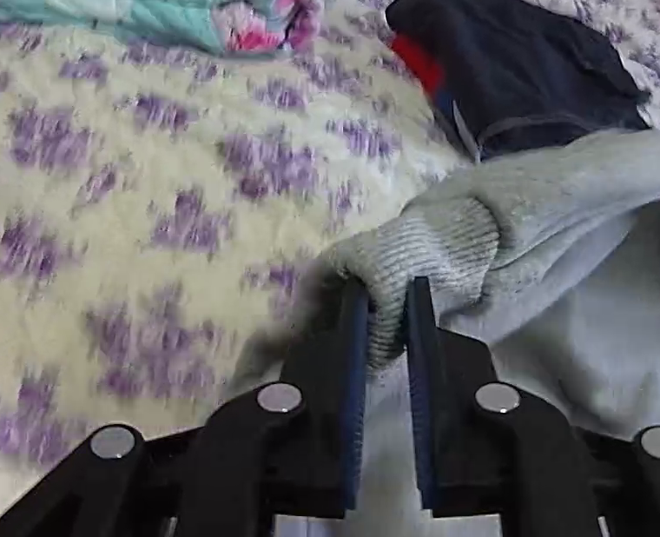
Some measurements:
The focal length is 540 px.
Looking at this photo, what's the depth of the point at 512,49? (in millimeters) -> Roughly 477 millimeters
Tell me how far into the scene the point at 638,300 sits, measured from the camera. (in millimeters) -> Roughly 202 millimeters
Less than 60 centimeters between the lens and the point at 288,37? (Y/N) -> Y
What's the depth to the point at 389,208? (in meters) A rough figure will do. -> Roughly 0.38 meters
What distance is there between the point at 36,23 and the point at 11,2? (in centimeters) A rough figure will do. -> Roughly 3 centimeters
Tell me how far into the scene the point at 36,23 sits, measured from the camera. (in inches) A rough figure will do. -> Roughly 15 inches
